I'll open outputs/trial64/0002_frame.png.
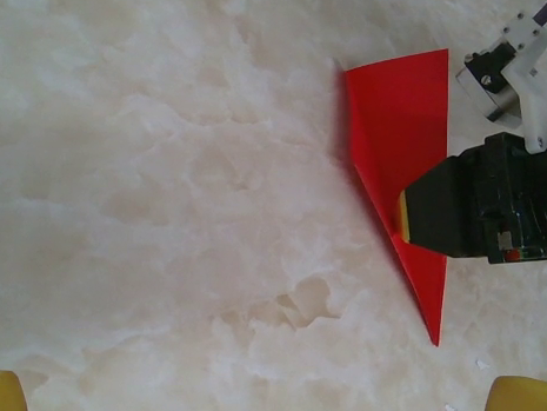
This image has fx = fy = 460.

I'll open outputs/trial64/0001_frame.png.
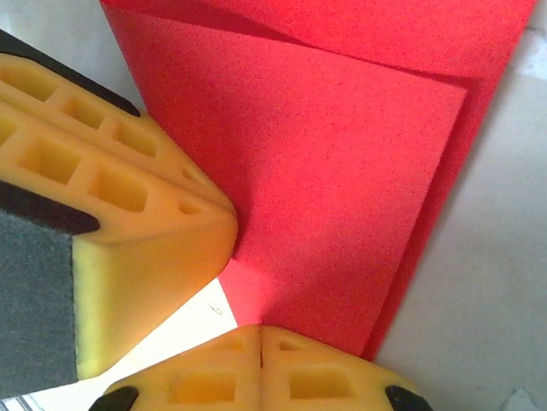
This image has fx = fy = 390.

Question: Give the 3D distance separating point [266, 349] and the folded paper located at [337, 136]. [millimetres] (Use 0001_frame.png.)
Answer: 44 mm

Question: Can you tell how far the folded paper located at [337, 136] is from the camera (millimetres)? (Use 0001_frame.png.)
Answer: It's about 69 mm away.

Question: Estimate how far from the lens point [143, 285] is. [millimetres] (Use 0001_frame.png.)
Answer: 67 mm from the camera.

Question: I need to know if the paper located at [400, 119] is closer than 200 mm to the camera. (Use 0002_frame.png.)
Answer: No

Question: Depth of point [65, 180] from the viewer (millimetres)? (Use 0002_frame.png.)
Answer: 213 mm from the camera.

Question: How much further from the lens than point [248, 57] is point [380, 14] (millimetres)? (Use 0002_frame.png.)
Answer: That's about 114 mm.

